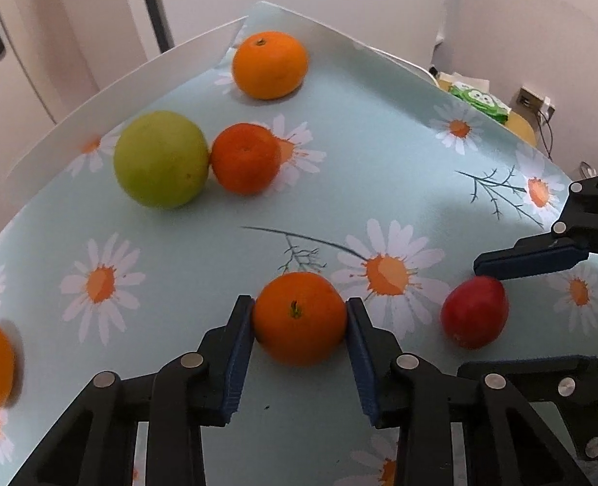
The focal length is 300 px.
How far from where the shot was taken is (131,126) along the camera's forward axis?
129 millimetres

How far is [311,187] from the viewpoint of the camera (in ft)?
0.539

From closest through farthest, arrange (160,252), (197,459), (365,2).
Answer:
(197,459) → (160,252) → (365,2)

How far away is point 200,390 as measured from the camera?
7.1cm

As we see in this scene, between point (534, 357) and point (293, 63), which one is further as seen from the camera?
point (293, 63)

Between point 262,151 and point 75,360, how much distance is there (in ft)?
0.502

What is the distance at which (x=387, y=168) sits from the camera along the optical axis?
0.169 m

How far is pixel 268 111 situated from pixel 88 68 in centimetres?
97.6

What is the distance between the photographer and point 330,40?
184mm

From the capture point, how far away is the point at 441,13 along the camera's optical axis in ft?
2.235

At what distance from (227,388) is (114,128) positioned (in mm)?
228

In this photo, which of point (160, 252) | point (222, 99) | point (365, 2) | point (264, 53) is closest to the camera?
point (160, 252)

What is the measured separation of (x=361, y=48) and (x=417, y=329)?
0.593ft

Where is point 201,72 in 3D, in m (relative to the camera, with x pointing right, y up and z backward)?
(-0.090, 0.155, -0.232)

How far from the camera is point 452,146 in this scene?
17.7cm

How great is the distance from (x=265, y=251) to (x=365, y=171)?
0.075 m

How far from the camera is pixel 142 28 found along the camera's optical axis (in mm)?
213

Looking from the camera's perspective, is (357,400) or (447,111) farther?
(447,111)

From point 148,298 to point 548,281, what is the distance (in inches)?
8.63

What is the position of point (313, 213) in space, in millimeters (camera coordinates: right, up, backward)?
(8, 16, -156)

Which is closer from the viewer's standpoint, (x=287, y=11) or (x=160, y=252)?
(x=160, y=252)

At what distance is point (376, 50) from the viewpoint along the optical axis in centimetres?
16.9

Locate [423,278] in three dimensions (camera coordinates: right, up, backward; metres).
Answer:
(0.060, -0.017, -0.135)
